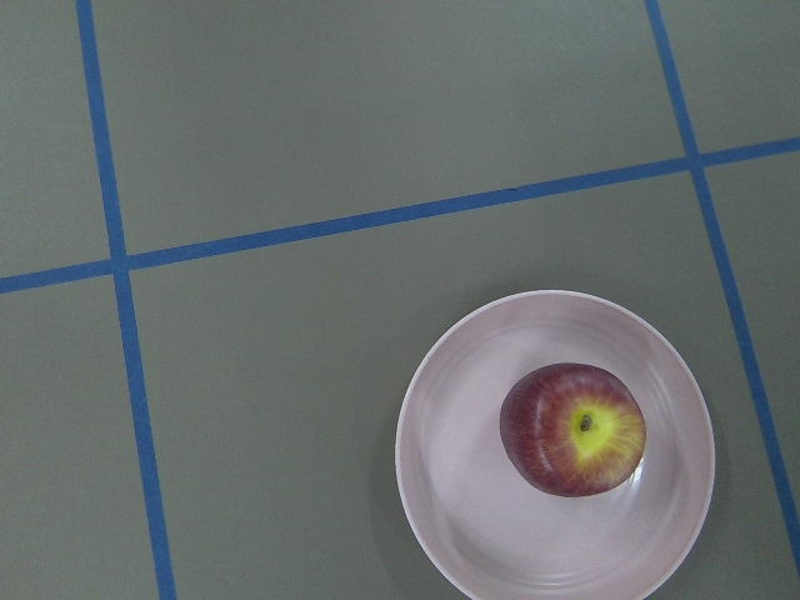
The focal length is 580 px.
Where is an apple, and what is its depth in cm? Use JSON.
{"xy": [573, 434], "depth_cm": 31.5}
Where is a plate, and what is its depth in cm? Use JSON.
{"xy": [506, 540], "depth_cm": 36.6}
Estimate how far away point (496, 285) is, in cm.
39.6
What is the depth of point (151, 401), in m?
0.373
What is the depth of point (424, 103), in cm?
41.2
